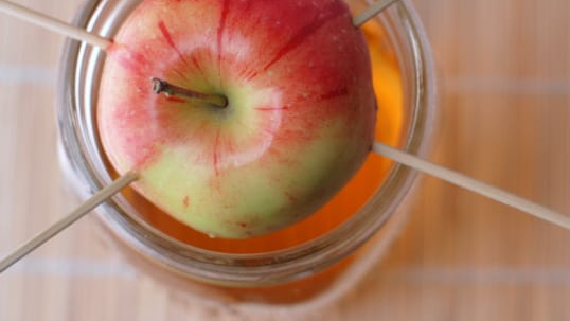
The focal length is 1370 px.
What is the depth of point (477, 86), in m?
0.38
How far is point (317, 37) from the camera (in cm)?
30.2
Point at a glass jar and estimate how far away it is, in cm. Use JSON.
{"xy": [283, 263], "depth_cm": 31.9}
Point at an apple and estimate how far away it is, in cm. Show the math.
Location: (238, 97)
Edge pixels: (105, 150), (366, 45)
Size in pixels = √((366 - 105)² + (150 - 45)²) = 281 px
Real size ≈ 6.2 cm
Depth = focal length × real size / size in pixels = 1370 × 6.2 / 281 = 30.2 cm
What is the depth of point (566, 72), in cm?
38.1
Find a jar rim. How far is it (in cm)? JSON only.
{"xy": [286, 255], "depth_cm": 32.0}
